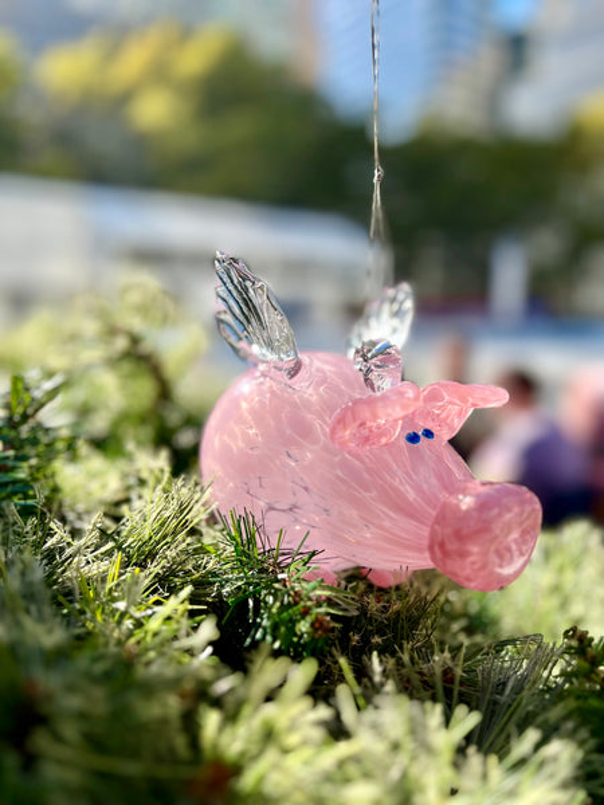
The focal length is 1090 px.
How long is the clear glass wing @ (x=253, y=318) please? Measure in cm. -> 3.5 centimetres
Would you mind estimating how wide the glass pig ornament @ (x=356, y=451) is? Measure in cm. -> 6.3 centimetres
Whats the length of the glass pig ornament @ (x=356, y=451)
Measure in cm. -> 9.2 centimetres
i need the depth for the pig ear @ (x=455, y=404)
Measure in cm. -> 25.7 centimetres
